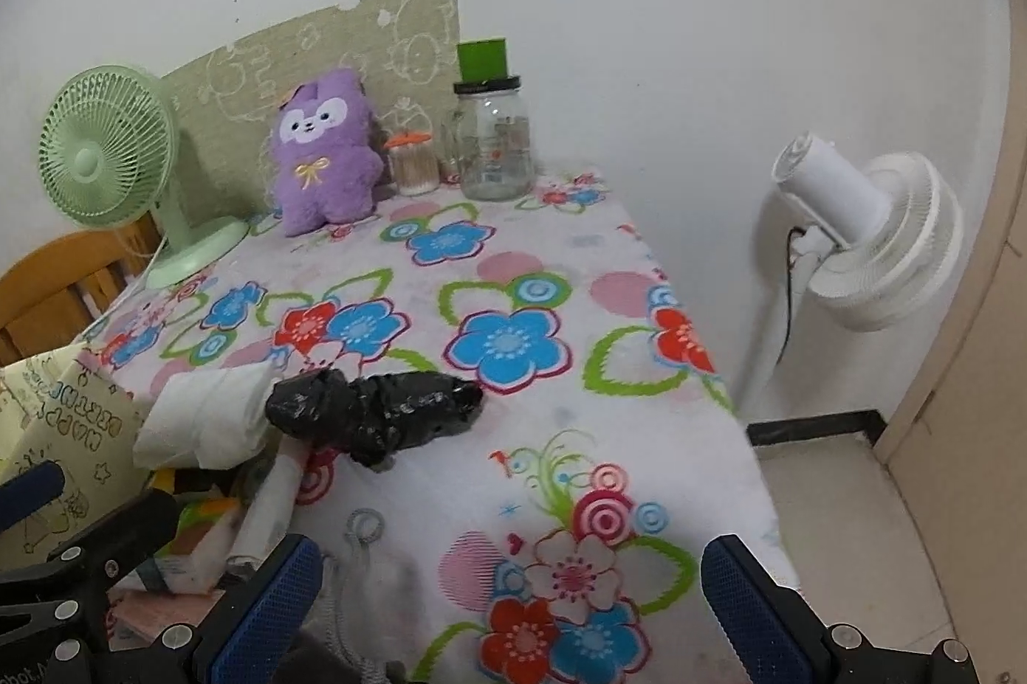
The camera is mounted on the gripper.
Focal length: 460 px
Pushing the white fan to the black plastic bag located at (369, 418) moves it, in depth from the camera, closer
To reach the white fan, the black plastic bag located at (369, 418) would have to move horizontally in the image, toward the right.
The way the black plastic bag located at (369, 418) must go, vertically in the frame, to land at the white fan is up.
